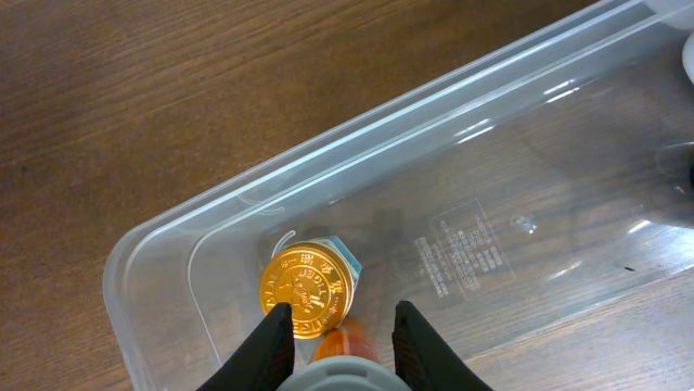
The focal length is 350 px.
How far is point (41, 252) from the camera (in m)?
0.220
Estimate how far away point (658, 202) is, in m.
0.187
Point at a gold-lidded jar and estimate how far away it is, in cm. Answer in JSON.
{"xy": [309, 278], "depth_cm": 14.1}
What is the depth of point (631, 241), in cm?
18.7
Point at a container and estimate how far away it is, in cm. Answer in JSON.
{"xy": [500, 189], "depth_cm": 19.5}
